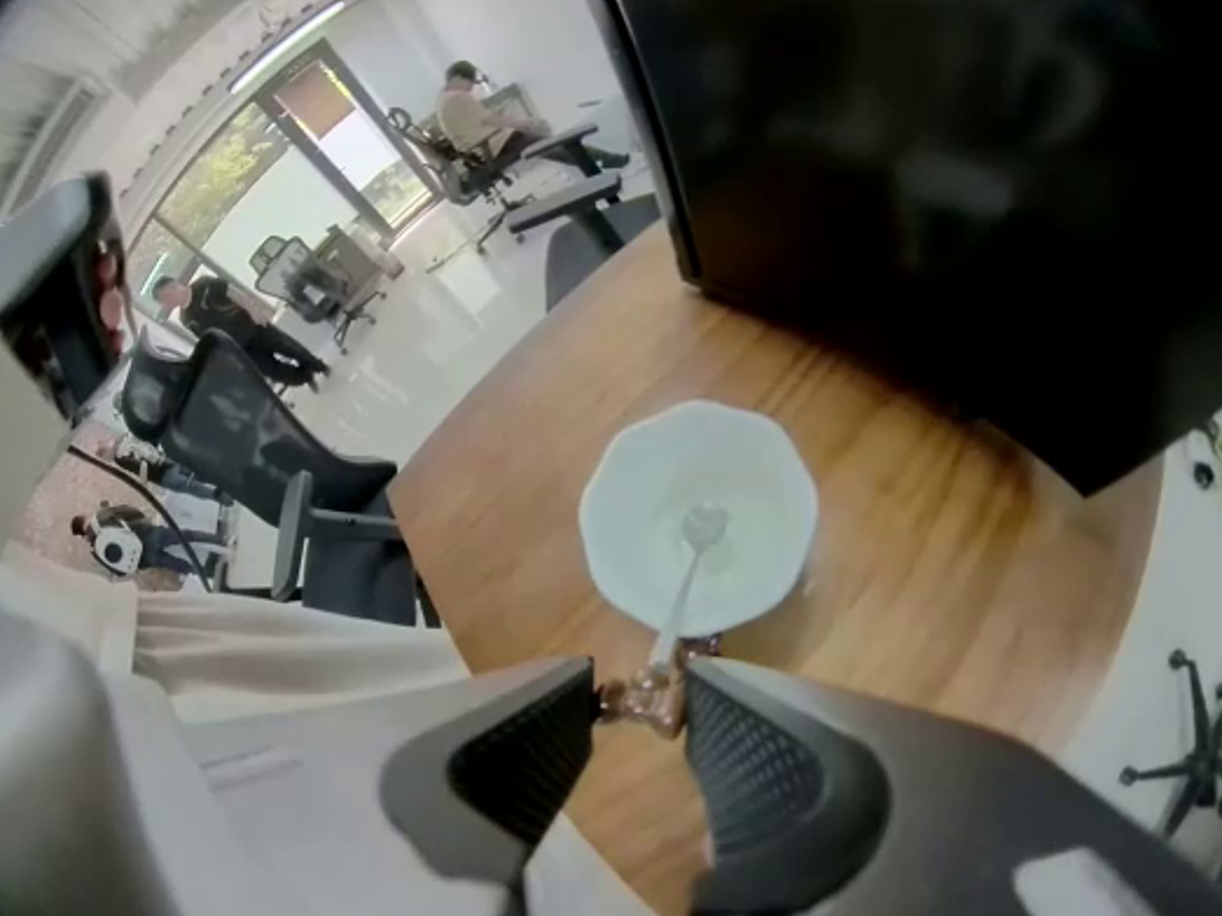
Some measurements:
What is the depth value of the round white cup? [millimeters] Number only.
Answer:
146
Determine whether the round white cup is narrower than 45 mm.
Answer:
no
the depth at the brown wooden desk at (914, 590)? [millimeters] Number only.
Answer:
174
